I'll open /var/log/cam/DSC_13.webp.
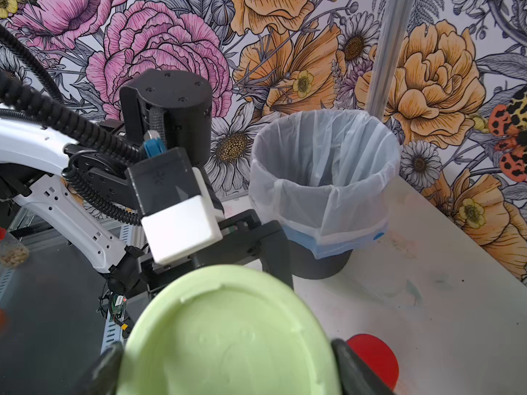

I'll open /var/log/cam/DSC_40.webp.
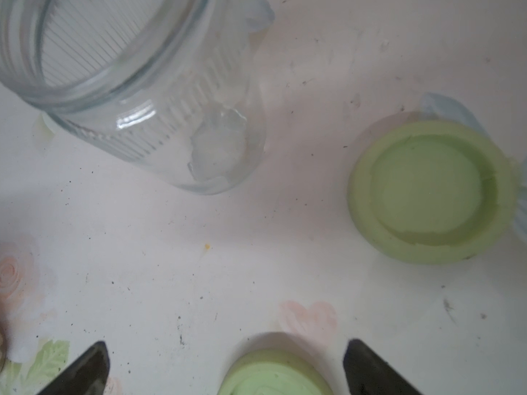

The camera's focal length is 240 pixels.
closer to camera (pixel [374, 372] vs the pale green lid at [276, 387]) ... Pixel [374, 372].
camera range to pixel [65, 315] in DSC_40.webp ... 0.187 meters.
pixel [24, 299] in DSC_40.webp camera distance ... 0.195 meters.
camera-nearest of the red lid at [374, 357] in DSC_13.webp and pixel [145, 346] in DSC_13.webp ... Pixel [145, 346] in DSC_13.webp.
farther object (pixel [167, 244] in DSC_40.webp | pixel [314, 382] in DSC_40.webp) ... Pixel [167, 244] in DSC_40.webp.
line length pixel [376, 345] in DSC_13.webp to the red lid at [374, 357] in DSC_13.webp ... 0.015 meters.
